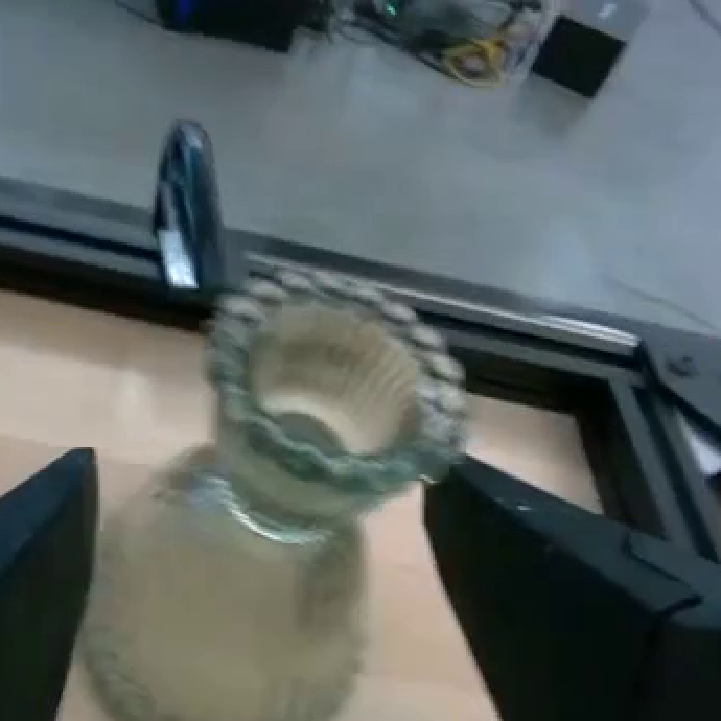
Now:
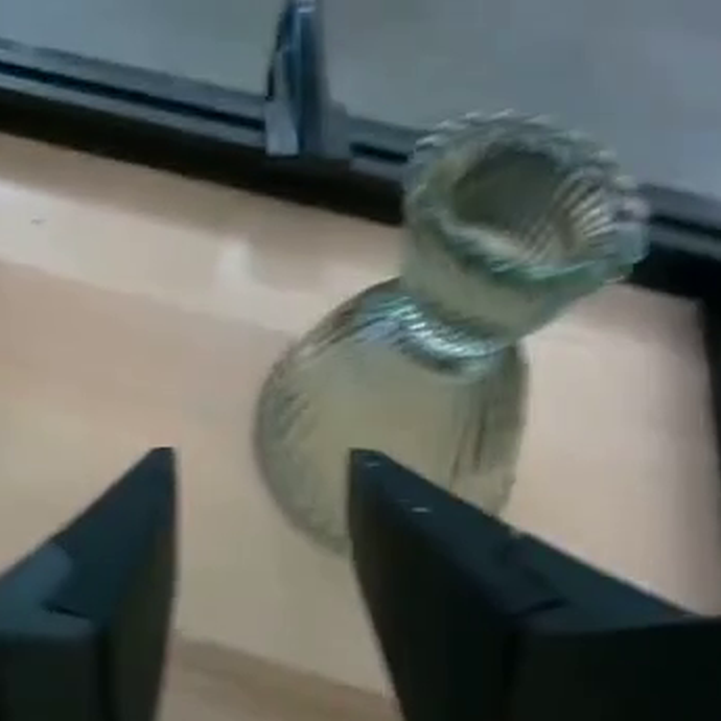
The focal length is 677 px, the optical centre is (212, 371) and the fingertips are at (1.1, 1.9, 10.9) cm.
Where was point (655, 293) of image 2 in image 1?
[537, 409]
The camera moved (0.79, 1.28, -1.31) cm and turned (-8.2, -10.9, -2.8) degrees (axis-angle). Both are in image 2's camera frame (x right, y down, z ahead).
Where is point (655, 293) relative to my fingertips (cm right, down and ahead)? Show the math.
In image 1: (537, 409)
Lens distortion: small
With the camera's turn undone = (537, 409) rotated by (8.2, 10.9, 2.8) degrees = (714, 332)
Shift in x = 714 - 655 = 59 px
Pixels from centre = 714 - 212 = 502 px
Depth = (focal length · move right - pixels from centre · move ahead) / shift = (677 · 0.79 - 502 · (-1.31)) / 59 = (534.83 - (-657.62)) / 59 = 1192.45 / 59 = 20.2 cm
Right of the camera ≈ 13.4 cm
Down from the camera ≈ -2.4 cm
From the fingertips = (right, down, depth) - fingertips = (13.4, -2.4, 20.2) - (1.1, 1.9, 10.9) = (12.3, -4.3, 9.3) cm
Between the fingers? no
